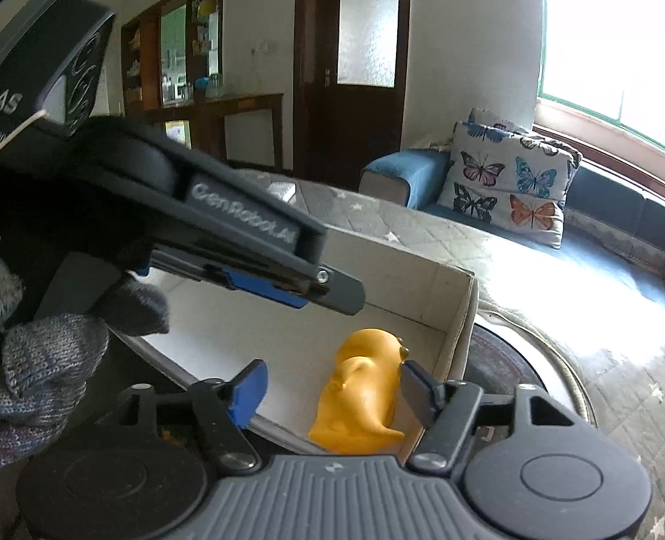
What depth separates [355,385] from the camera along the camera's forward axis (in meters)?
0.170

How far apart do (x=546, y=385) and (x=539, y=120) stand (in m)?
2.277

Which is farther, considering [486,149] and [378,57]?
[378,57]

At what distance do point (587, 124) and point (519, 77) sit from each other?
0.745 m

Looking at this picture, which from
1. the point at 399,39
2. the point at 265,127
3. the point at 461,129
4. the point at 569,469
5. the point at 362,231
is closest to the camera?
the point at 569,469

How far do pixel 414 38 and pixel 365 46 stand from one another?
60.4 cm

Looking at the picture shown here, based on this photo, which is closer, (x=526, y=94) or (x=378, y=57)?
(x=526, y=94)

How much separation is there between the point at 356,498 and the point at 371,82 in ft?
8.304

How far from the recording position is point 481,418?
0.080 meters

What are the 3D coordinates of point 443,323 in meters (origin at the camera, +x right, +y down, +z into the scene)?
(0.099, 0.047, 0.277)

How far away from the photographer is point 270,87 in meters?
2.230

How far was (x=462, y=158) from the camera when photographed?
1.396m

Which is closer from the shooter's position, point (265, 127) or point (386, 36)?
point (386, 36)

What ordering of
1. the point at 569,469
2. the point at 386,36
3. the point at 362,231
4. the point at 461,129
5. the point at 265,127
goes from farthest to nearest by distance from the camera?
the point at 265,127
the point at 386,36
the point at 461,129
the point at 362,231
the point at 569,469

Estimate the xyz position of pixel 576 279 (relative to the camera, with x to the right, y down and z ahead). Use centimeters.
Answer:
(34.2, 0.8, 36.3)

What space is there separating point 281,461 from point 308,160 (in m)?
2.588

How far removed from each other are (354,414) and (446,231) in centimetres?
35.6

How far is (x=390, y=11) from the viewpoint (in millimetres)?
1728

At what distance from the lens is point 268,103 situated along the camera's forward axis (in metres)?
2.170

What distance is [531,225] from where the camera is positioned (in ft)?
3.994

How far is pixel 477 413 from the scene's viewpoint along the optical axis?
2.94 inches

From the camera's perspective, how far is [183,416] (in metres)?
0.077

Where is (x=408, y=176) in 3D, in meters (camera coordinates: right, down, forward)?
(0.286, -0.353, 1.174)
